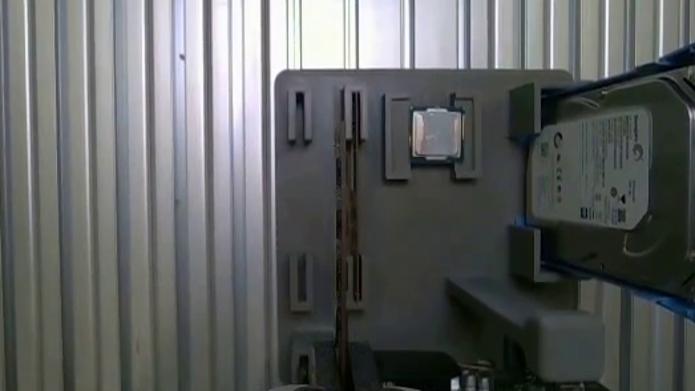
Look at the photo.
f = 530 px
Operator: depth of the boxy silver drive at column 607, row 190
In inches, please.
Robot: roughly 10.7 inches
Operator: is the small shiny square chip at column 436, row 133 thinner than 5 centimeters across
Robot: yes
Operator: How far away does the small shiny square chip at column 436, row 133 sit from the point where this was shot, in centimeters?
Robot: roughly 34.5 centimeters
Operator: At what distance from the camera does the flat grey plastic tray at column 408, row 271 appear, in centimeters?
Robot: roughly 36.0 centimeters
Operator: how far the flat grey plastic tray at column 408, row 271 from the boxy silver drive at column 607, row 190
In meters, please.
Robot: roughly 0.135 meters
